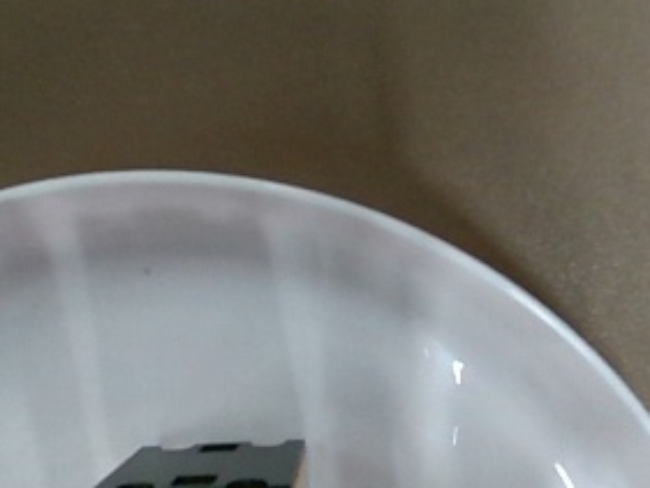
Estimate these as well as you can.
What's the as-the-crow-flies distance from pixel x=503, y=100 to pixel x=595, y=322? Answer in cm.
~4.0 centimetres
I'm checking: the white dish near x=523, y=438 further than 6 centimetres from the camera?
yes
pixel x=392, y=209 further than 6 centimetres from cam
yes
